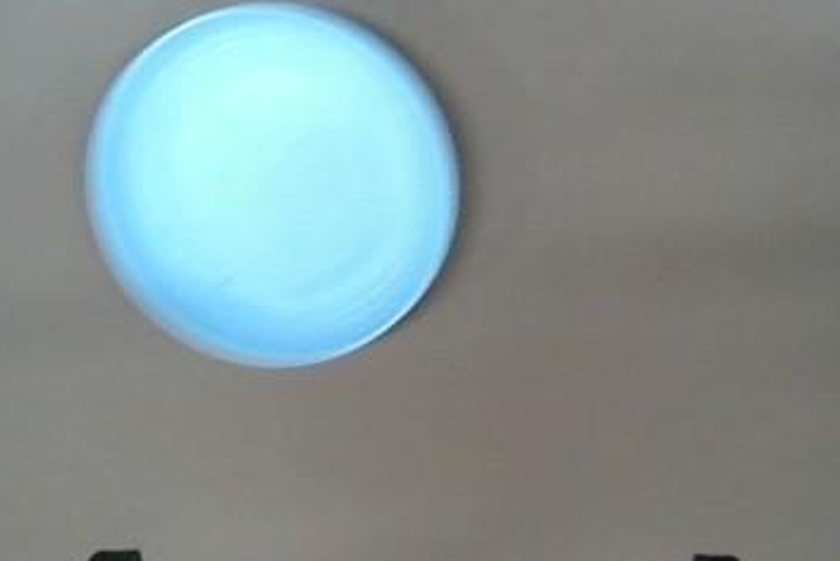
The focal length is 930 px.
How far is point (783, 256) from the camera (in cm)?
52.7
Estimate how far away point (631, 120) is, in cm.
51.0
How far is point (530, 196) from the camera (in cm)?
52.3
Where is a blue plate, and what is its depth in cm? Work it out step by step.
Position in the image: (273, 163)
Edges: (89, 185), (456, 185)
Size in the image = 456 - 89 = 367 px
Physical size ≈ 20.3 cm
Distance = focal length · physical size / size in the image = 930 · 20.3 / 367 = 51.4 cm
